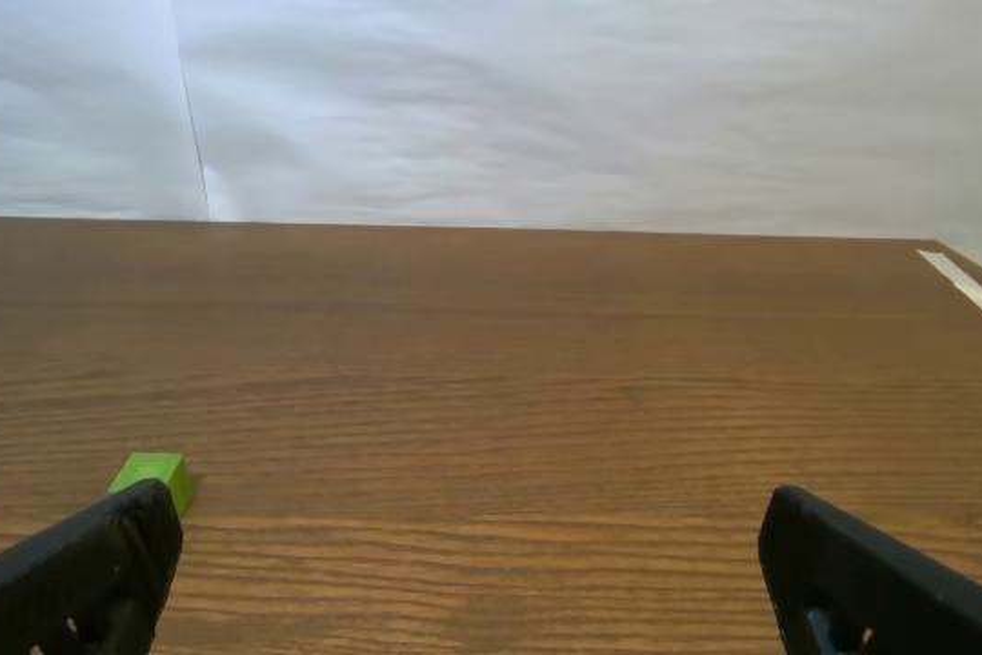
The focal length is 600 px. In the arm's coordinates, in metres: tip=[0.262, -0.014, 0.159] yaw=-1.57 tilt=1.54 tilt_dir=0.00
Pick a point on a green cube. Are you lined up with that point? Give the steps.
Green cube: at (148, 464)
Where the gripper would land, going straight down: below the image
Error right in the image ≈ -0.160 m
Error up in the image ≈ 0.156 m
Image right, in the arm's axes = (cos(yaw), sin(yaw)) = (cos(-1.57), sin(-1.57)) = (0.001, -1.000)
Image up, in the arm's axes = (-sin(yaw), cos(yaw)) = (1.000, 0.001)
Move = error right × image right + error up × image up = -0.160 × (0.001, -1.000) + 0.156 × (1.000, 0.001) = (0.156, 0.160) m
Goal = tip + move = (0.262, -0.014) + (0.156, 0.160) = (0.418, 0.146) m
Length of the move = √(0.156² + 0.160²) = 0.223 m
Lined up (within 0.02 m)? 0.223 ≥ 0.02, so no
